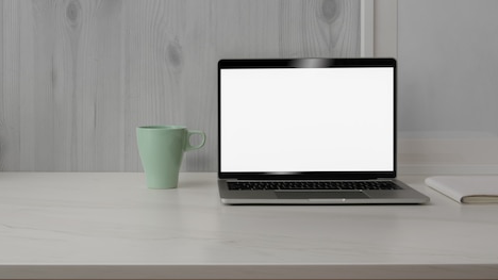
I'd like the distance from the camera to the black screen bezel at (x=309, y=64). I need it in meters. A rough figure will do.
1.6

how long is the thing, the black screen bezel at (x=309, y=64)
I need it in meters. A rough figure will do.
0.3

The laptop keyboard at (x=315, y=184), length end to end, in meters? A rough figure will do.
0.3

